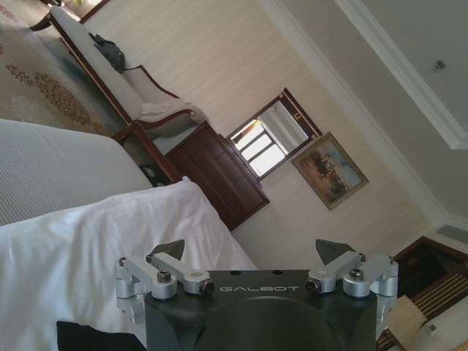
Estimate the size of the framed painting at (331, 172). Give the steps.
Actual size ≈ 80.5 cm
Edges: (310, 146), (349, 195)
Size in the image = √((349 − 310)² + (195 − 146)²) = 63 px
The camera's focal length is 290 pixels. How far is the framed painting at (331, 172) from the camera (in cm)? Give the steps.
Distance = focal length × actual size ÷ size in the image = 290 × 80.5 ÷ 63 = 370.6 cm
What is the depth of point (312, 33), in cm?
339.2
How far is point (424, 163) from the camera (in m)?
3.239
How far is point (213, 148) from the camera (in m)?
3.280
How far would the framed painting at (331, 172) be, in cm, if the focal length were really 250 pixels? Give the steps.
Distance = focal length × actual size ÷ size in the image = 250 × 80.5 ÷ 63 = 319.4 cm
